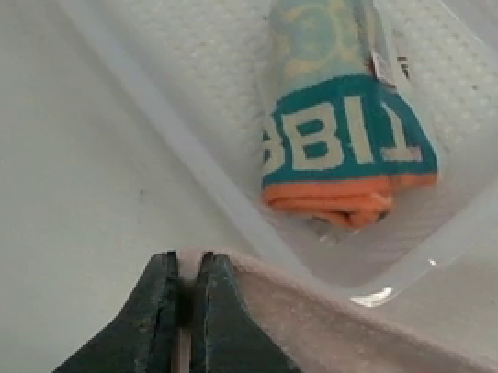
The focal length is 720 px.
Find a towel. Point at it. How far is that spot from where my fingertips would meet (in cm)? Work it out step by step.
Where the fingertips would meet: at (196, 264), depth ≈ 14.8 cm
Towel: at (344, 140), depth ≈ 40.8 cm
Forward = object depth - fingertip depth = 40.8 - 14.8 = 26.0 cm
Right of the fingertips ≈ 7.0 cm
Down from the fingertips ≈ -2.7 cm
Straight-line distance = √(forward² + right² + down²) = √(26.0² + 7.0² + (-2.7)²) = 27.1 cm
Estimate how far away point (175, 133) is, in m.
0.379
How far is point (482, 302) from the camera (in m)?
0.441
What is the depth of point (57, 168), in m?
0.480
